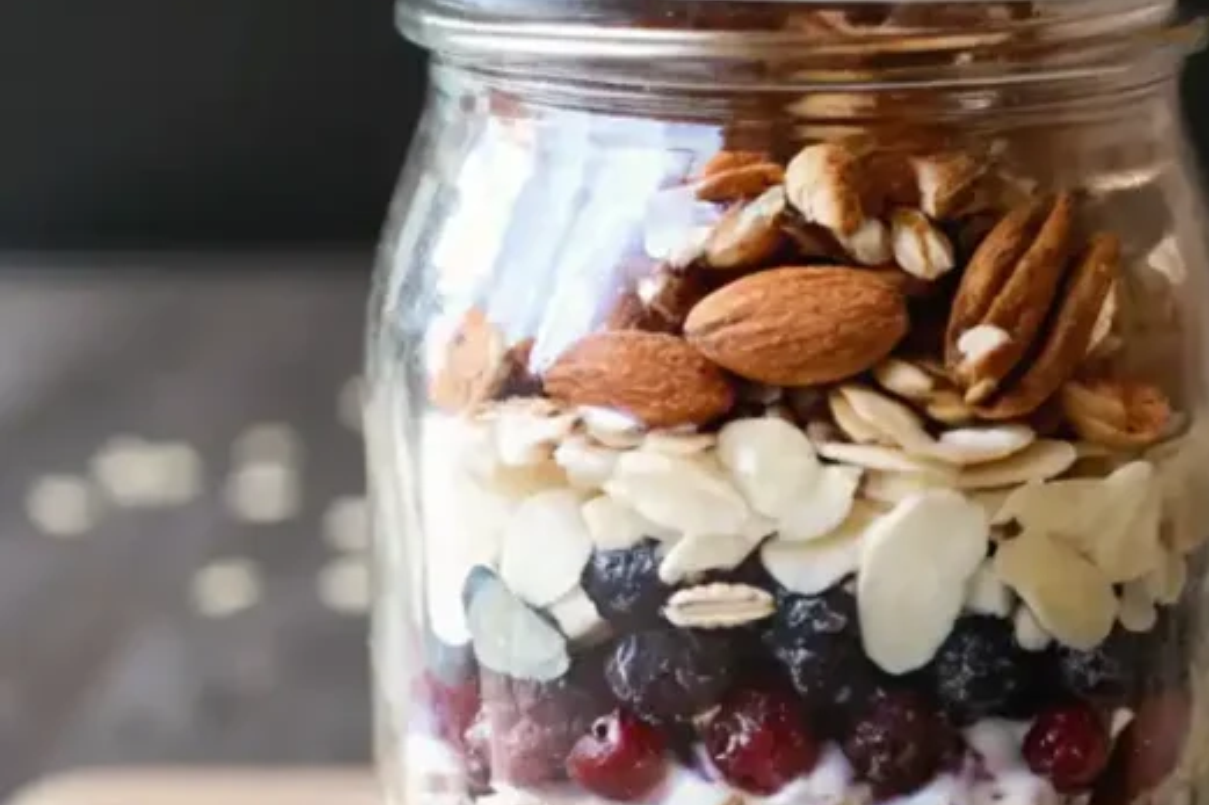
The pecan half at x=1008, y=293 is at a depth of 34.8cm.
